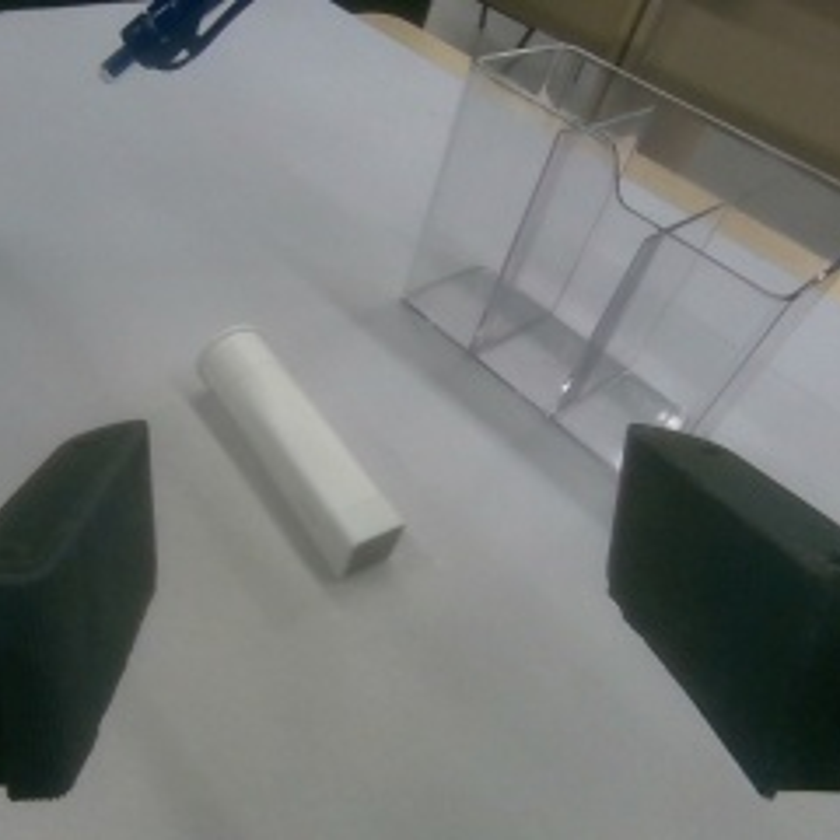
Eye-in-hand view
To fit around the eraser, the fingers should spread 2.3 cm.
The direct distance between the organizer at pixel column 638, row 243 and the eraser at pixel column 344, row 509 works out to 12.2 cm.
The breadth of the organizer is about 12.6 cm.
